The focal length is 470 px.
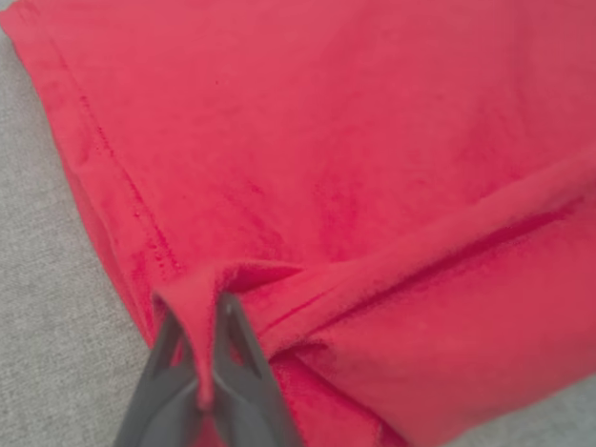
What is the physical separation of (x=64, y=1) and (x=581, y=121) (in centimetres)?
22.4

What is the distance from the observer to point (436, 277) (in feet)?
0.427

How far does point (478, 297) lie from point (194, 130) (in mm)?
104

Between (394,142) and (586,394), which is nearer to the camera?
(586,394)

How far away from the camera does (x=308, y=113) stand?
6.73 inches

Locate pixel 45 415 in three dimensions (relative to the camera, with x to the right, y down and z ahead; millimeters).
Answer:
(-68, 52, 116)

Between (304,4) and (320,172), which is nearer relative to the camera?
(320,172)

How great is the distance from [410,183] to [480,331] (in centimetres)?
5.1

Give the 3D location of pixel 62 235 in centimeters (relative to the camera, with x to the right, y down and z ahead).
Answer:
(-7.8, 0.4, 14.7)

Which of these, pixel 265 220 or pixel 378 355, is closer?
pixel 378 355

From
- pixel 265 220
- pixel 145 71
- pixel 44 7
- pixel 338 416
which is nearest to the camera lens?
pixel 338 416

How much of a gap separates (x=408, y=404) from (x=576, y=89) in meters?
0.130

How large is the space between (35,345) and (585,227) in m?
0.158

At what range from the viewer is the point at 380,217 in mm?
148

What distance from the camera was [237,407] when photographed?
70 mm

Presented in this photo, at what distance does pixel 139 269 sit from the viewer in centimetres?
13.4

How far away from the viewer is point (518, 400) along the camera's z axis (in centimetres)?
12.4

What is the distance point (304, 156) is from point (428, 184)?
39 millimetres

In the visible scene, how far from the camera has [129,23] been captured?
20.6cm

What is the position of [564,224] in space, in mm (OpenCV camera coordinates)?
(72, 0, 142)

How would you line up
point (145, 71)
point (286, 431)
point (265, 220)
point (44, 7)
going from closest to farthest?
point (286, 431) < point (265, 220) < point (145, 71) < point (44, 7)

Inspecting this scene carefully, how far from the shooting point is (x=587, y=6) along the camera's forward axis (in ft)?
0.688

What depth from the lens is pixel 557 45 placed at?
19.3cm
